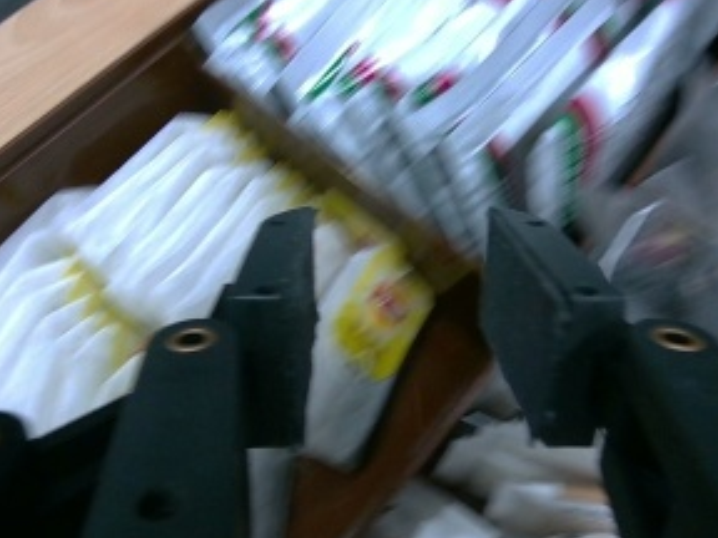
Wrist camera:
the surface at x=31, y=178 depth from viewpoint ... 147 millimetres
the surface at x=11, y=344 depth value ... 141 millimetres
distance between the surface at x=11, y=344 and the surface at x=681, y=215 ... 169 millimetres
the yellow label at x=375, y=310 camera depth ... 154 millimetres
camera distance difference the surface at x=544, y=1 vs the surface at x=681, y=215 ... 31 millimetres
